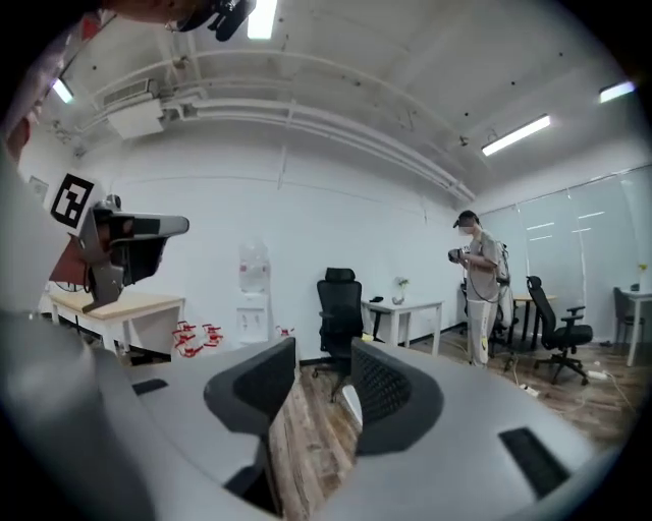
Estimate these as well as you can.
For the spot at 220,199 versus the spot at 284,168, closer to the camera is the spot at 220,199.
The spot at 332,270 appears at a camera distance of 1.70 m.
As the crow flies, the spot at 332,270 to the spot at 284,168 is 1.39 m.
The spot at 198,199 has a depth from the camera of 1.35 m.
